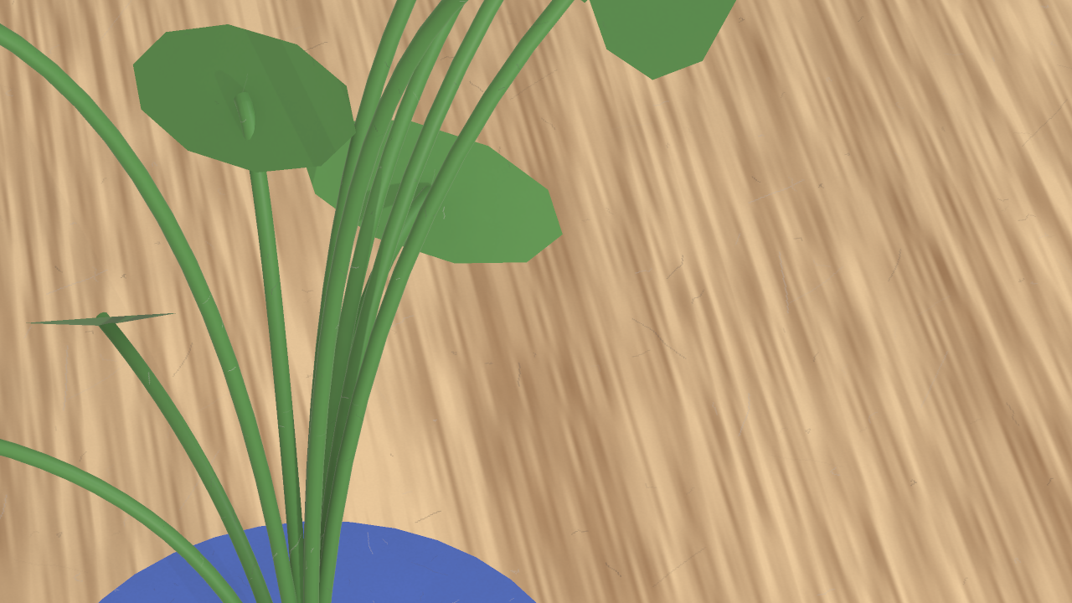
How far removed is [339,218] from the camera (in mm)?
880

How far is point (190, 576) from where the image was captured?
3.371 feet

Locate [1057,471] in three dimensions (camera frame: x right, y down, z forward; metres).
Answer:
(0.167, 0.055, 1.235)

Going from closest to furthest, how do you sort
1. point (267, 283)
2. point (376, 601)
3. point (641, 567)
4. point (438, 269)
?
point (267, 283)
point (376, 601)
point (641, 567)
point (438, 269)

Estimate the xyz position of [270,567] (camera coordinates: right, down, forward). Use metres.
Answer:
(-0.071, 0.071, 1.030)

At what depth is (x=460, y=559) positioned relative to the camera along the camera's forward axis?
1.03 metres

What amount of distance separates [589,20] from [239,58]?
0.53 metres

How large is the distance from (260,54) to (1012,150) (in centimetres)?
52.4

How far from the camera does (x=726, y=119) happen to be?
136.7cm

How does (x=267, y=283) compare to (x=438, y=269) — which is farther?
(x=438, y=269)

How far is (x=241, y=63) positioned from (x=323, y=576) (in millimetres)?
142

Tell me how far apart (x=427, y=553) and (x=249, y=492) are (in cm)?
20.6

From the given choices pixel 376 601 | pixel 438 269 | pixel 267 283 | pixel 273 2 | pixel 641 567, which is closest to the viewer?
pixel 267 283

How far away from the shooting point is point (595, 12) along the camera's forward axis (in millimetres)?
758

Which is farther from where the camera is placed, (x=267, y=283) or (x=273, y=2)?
(x=273, y=2)

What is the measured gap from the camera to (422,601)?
1020 mm

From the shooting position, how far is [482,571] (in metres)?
1.03

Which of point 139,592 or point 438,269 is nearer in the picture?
point 139,592

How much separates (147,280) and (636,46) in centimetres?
57.4

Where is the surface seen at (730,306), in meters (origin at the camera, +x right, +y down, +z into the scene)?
(0.065, 0.002, 1.294)

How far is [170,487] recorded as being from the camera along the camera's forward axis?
4.043ft

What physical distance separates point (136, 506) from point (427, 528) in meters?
0.28

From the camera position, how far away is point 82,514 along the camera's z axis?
48.17 inches
